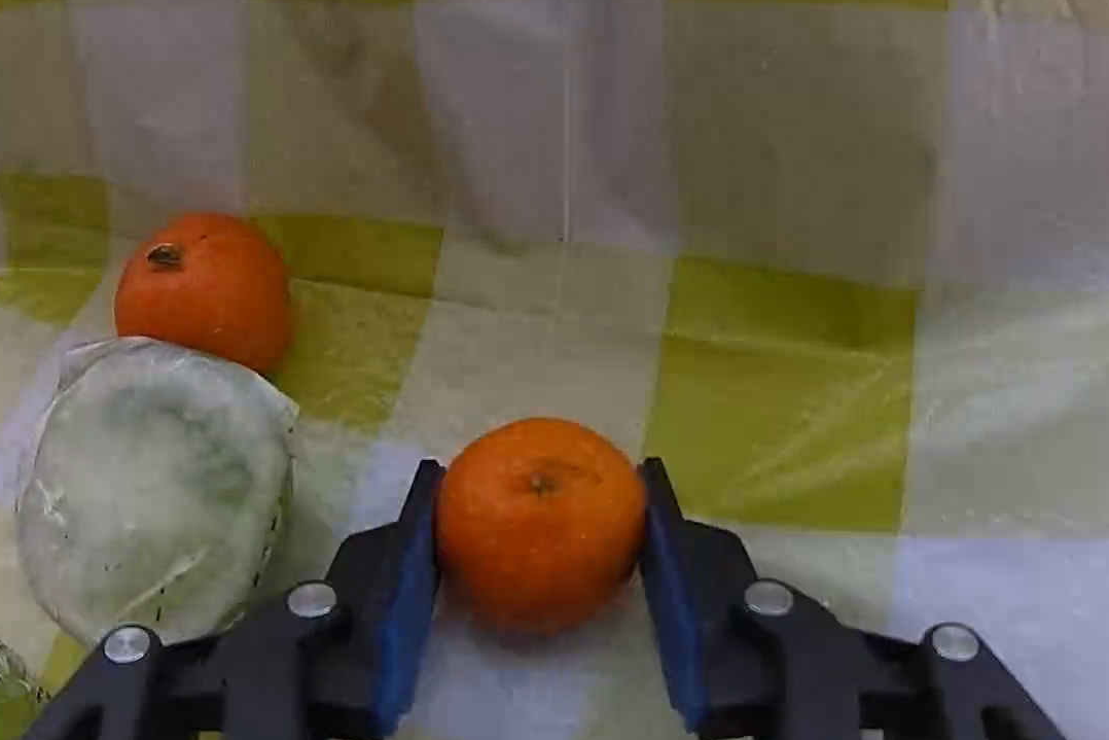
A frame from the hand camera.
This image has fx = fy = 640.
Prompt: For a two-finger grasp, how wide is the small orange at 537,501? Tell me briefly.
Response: Width-wise, the small orange at 537,501 comes in at 3.4 centimetres.

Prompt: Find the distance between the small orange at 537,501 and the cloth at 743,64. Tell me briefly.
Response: Between the small orange at 537,501 and the cloth at 743,64, the distance is 8.8 centimetres.

